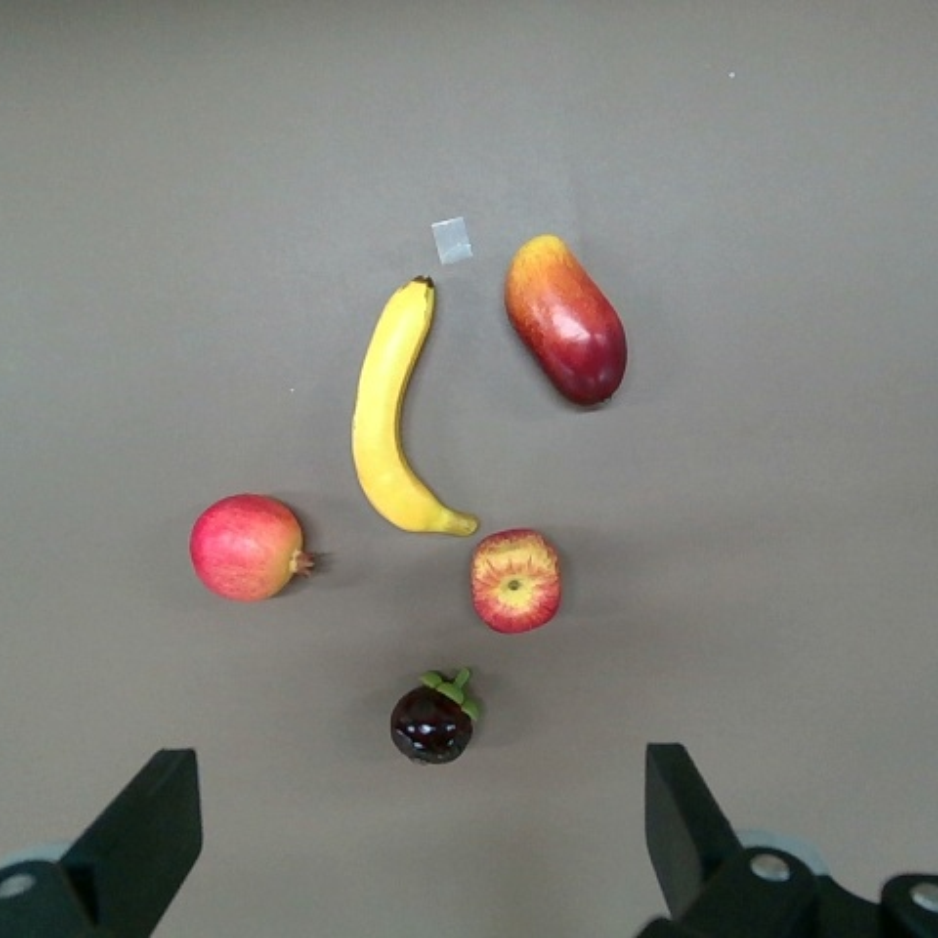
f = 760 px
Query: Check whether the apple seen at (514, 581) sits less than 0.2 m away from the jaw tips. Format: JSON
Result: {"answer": false}
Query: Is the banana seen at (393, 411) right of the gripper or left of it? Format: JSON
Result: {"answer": "left"}
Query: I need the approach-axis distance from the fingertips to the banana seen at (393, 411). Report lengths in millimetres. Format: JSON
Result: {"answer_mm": 387}
